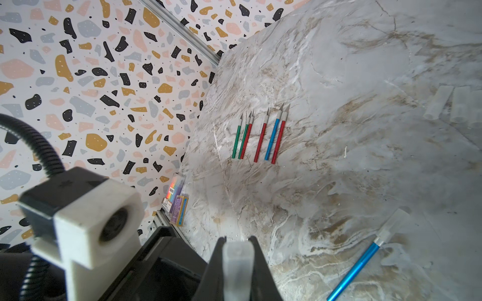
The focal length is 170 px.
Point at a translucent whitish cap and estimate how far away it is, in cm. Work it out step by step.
Position in the image: (390, 227)
Endpoints: (376, 243), (405, 211)
Size in the image = √((405 − 376)² + (243 − 211)²) = 43 px
Actual size ≈ 4.7 cm
Depth = focal length × actual size / size in the image = 170 × 4.7 / 43 = 18.6 cm
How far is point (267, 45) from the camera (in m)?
0.540
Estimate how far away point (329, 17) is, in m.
0.386
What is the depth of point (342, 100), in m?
0.299
